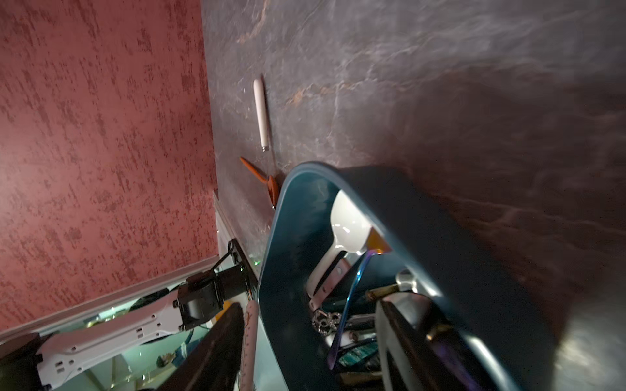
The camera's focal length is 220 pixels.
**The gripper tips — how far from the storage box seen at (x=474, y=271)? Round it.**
7 cm

